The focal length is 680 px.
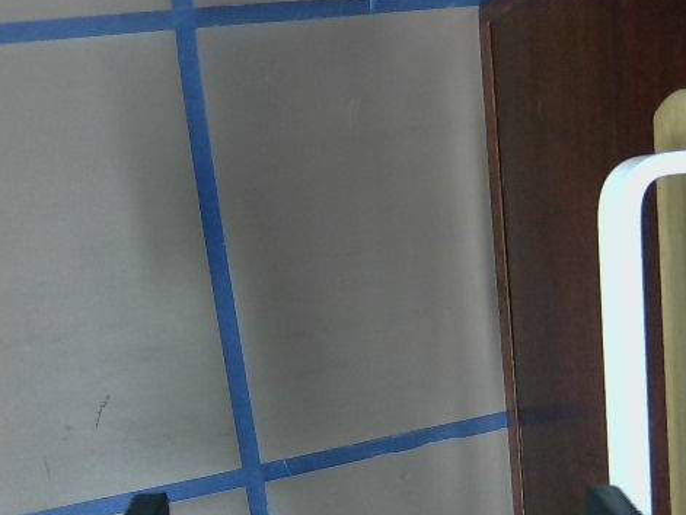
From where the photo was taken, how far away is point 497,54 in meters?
0.357

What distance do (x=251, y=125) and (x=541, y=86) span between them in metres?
0.142

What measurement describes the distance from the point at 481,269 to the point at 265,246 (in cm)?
12.2

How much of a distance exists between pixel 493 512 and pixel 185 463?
0.179 meters

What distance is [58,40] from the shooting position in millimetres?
320

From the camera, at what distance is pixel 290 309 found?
356 millimetres

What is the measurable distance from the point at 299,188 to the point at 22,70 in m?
0.145

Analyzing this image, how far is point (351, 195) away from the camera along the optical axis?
36.0 centimetres

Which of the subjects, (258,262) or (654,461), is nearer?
(654,461)

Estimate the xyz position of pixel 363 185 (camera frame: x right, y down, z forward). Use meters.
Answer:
(0.011, -0.039, 0.362)

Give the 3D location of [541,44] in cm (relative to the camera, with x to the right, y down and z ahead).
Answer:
(9.1, -9.8, 31.5)

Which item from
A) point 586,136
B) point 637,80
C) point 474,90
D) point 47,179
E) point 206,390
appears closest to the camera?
point 637,80

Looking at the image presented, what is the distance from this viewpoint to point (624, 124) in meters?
0.265

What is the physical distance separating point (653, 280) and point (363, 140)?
0.166 metres

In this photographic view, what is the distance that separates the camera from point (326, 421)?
364mm

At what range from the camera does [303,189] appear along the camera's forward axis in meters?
0.354

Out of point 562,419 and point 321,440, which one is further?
point 321,440

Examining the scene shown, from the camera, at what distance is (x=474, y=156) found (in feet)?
1.237

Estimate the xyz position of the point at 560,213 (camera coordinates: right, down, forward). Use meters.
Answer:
(0.100, -0.020, 0.316)

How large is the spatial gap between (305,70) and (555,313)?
17.6 cm

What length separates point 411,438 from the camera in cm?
37.7

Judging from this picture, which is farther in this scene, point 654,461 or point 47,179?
point 47,179

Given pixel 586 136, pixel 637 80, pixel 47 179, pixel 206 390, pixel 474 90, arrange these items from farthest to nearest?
pixel 474 90, pixel 206 390, pixel 47 179, pixel 586 136, pixel 637 80
